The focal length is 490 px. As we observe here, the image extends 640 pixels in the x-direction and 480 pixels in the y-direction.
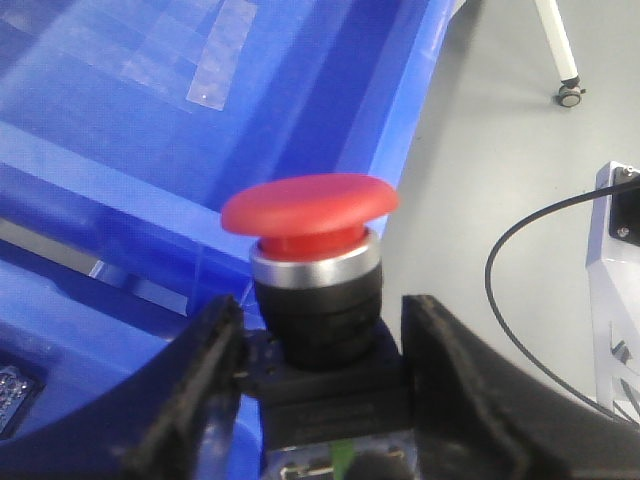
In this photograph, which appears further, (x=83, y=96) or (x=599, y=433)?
(x=83, y=96)

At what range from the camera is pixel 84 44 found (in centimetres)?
38.6

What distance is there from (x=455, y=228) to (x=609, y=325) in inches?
28.65

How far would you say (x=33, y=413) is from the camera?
28.0 centimetres

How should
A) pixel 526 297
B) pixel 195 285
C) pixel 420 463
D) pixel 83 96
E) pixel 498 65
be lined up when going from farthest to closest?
pixel 498 65
pixel 526 297
pixel 83 96
pixel 195 285
pixel 420 463

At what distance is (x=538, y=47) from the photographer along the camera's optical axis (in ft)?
4.72

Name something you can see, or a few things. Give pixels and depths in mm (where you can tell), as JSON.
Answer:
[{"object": "black cable", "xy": [490, 262]}, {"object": "blue crate", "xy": [150, 120], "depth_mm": 378}, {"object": "red button", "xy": [310, 208], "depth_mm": 104}]

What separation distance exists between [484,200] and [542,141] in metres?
0.26

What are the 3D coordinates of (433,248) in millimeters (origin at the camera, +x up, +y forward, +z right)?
(-66, 1146, 262)

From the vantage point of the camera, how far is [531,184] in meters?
1.25

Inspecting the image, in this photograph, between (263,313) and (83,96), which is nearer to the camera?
(263,313)

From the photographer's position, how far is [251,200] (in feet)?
0.36

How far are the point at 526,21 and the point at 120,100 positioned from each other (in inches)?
56.29

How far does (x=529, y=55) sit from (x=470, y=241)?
0.63 m

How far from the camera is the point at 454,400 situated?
0.286 ft

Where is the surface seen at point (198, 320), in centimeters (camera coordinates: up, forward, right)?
(-2.2, 10.9, -2.7)

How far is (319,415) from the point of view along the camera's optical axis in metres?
0.11

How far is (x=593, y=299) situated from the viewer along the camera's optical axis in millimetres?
453
